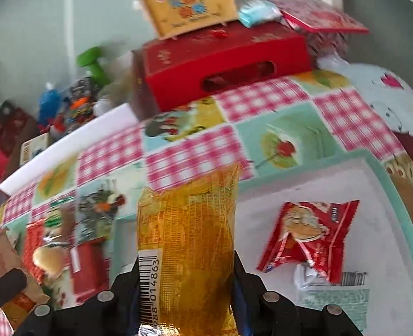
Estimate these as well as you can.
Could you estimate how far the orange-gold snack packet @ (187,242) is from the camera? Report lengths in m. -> 0.089 m
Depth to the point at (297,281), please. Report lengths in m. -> 0.161 m
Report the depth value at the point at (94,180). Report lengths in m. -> 0.296 m
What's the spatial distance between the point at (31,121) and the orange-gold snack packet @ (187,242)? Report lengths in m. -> 0.758 m
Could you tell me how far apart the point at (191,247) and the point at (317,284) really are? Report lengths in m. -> 0.141 m
